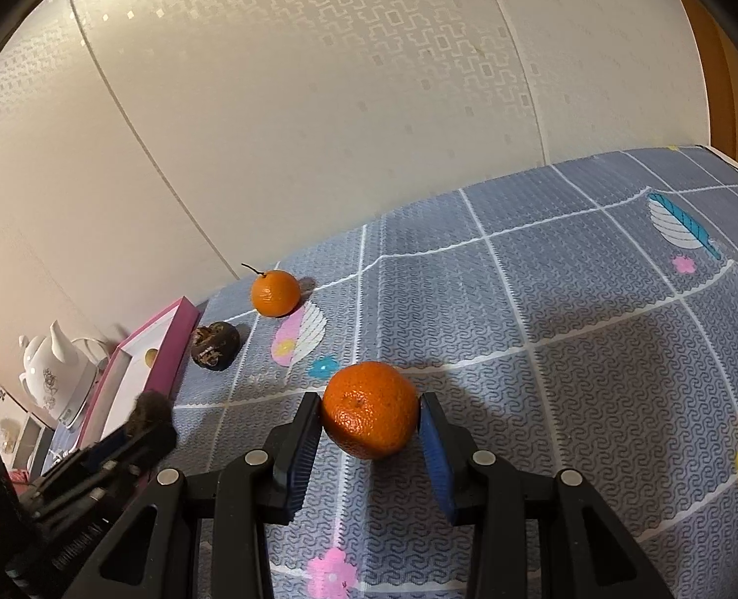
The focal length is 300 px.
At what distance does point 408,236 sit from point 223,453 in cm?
21.6

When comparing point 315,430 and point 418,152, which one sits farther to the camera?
point 418,152

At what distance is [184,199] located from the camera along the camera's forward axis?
288 mm

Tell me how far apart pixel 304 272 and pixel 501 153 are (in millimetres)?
229

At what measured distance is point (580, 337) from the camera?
124mm

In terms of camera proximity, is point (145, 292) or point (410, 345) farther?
point (145, 292)

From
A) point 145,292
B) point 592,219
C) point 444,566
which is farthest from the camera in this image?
point 145,292

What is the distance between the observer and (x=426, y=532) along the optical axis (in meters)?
0.09

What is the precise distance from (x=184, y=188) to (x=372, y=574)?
1.220 ft

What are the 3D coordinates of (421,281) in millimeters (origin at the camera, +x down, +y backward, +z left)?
(-12, -203, -36)

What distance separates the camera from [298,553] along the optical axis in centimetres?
10.1

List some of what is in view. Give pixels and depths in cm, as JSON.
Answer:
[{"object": "orange", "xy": [371, 409], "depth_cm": 10.0}, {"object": "blue mat", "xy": [573, 369], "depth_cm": 11.5}]

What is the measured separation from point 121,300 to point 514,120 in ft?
1.96

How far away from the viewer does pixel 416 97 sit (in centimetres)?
22.9

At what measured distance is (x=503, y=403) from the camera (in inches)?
4.74

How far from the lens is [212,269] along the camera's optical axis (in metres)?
0.35

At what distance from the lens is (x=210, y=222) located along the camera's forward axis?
1.018ft

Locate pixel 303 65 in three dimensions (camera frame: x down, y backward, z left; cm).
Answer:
(-21.1, -20.8, 5.8)
